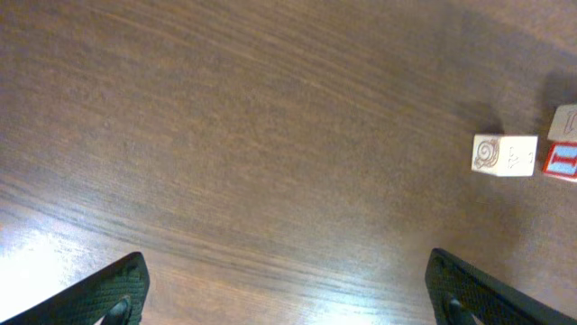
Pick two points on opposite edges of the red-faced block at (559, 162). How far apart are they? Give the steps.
Real span ≈ 3.0 cm
Endpoints: (559, 143), (559, 177)
Span in the image = 177 - 143 = 34 px
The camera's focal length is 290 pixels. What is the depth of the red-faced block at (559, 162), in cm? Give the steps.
Depth = focal length · real span / span in the image = 290 · 3.0 / 34 = 25.6 cm
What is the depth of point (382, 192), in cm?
24.8
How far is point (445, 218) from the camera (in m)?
0.257
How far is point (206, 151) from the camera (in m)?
0.230
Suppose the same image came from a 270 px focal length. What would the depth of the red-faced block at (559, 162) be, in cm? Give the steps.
Depth = focal length · real span / span in the image = 270 · 3.0 / 34 = 23.8 cm
